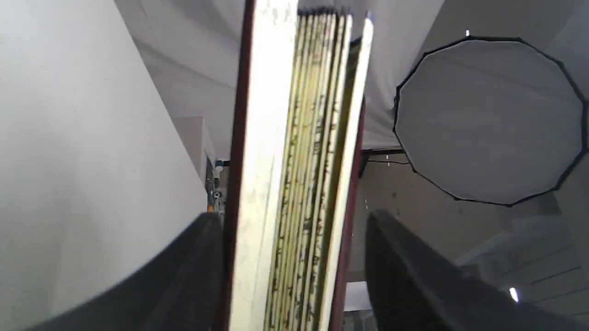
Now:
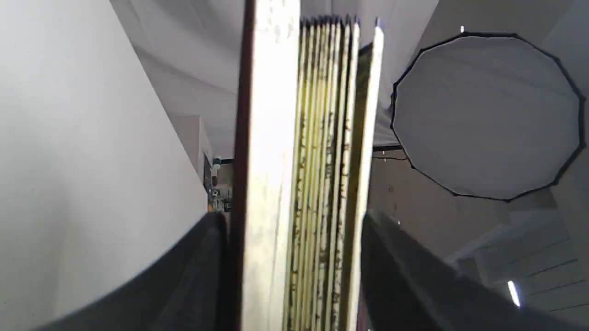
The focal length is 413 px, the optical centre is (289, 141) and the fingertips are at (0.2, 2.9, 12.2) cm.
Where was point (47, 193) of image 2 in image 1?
[50, 186]
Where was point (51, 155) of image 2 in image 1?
[54, 150]
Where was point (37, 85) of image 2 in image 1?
[39, 81]
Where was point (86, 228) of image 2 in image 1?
[87, 223]
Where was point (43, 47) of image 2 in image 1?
[43, 44]
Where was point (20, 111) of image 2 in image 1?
[23, 105]
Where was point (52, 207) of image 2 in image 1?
[55, 200]
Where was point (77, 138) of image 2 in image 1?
[79, 134]
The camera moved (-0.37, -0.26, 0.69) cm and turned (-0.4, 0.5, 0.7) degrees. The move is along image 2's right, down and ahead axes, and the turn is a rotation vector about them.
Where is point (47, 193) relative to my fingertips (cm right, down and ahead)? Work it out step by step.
In image 1: (50, 186)
Lens distortion: small
Without the rotation = (50, 186) rotated by (0.4, -0.5, -0.7) degrees = (46, 186)
Disparity in y = 186 − 193 = -7 px, too small to triangulate
Estimated depth ≈ 24.1 cm
Right of the camera = (x − centre x) × depth ÷ focal length = (47 − 289) × 24.1 ÷ 413 = -14.1 cm
Down from the camera = (y − centre y) × depth ÷ focal length = (193 − 141) × 24.1 ÷ 413 = 3.0 cm
Offset = (right, down, depth) − fingertips = (-14.1, 3.0, 24.1) − (0.2, 2.9, 12.2) = (-14.3, 0.1, 11.9) cm
Is that point where the fingertips would close? no
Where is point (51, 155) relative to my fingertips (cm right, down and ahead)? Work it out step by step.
In image 1: (54, 150)
Lens distortion: small
Without the rotation = (54, 150) rotated by (0.4, -0.5, -0.7) degrees = (49, 150)
Disparity in y = 150 − 155 = -5 px, too small to triangulate
Estimated depth ≈ 24.8 cm
Right of the camera ≈ -14.1 cm
Down from the camera ≈ 0.8 cm
Offset = (right, down, depth) − fingertips = (-14.1, 0.8, 24.8) − (0.2, 2.9, 12.2) = (-14.3, -2.1, 12.6) cm
Is that point where the fingertips would close? no
